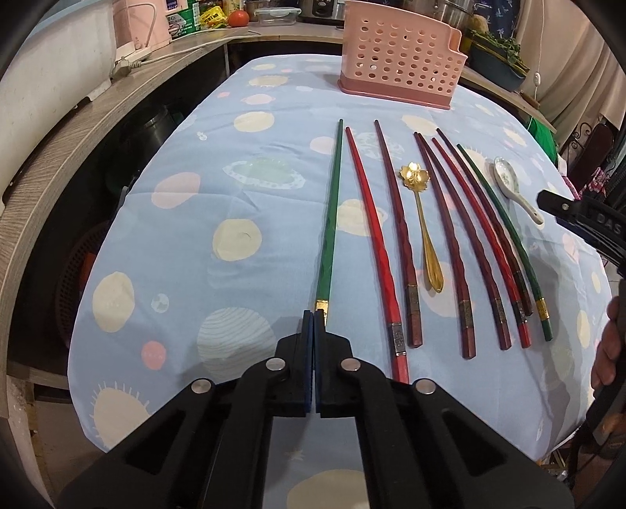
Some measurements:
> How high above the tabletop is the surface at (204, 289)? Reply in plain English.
It's 0.0 centimeters up.
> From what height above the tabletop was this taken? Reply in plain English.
The camera is at 13.6 centimeters.
